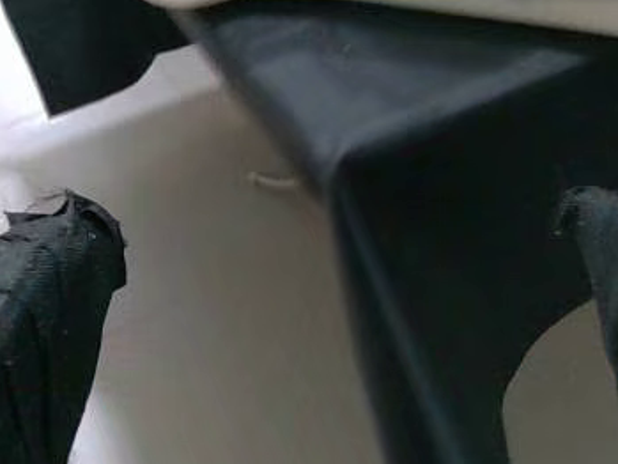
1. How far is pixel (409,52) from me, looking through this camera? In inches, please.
roughly 9.6 in
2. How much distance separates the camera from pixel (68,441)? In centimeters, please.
roughly 8.4 cm
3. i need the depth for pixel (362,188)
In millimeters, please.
roughly 215 mm
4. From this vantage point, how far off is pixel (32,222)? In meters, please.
roughly 0.089 m
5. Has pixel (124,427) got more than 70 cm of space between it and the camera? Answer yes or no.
yes
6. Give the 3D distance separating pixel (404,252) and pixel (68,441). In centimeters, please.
roughly 16.4 cm
